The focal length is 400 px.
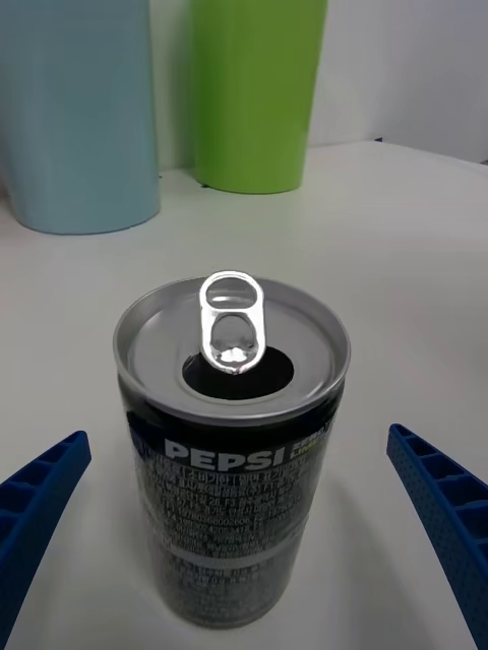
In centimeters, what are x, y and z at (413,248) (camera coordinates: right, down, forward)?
(16.6, -7.7, 38.8)

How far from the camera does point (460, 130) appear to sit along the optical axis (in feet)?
3.444

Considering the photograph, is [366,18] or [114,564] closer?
[114,564]

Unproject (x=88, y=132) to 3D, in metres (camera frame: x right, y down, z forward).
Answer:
(-0.129, -0.163, 0.332)

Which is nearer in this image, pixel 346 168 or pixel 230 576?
pixel 230 576

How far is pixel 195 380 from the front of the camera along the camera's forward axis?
86 mm

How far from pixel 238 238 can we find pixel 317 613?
31.6 cm

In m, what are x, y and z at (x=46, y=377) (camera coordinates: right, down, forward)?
(-0.109, 0.028, 0.220)

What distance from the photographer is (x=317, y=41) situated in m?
0.436

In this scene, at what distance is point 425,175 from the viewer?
617 mm

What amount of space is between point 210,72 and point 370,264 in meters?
0.286

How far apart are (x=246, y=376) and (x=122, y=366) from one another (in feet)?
0.086

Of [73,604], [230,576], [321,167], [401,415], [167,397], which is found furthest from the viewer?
[321,167]

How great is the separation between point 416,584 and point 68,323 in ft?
0.771

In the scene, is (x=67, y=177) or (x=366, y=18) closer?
(x=67, y=177)

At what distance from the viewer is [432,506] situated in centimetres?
11.3

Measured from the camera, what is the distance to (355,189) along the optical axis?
21.35 inches

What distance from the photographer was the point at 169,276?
0.320m

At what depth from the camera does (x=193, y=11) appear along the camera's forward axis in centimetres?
42.7

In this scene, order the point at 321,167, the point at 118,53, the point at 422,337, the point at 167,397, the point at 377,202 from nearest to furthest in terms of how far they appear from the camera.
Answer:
the point at 167,397 < the point at 422,337 < the point at 118,53 < the point at 377,202 < the point at 321,167

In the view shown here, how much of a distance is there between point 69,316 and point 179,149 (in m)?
0.384

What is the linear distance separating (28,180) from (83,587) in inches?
13.16

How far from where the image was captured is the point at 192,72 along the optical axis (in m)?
0.465
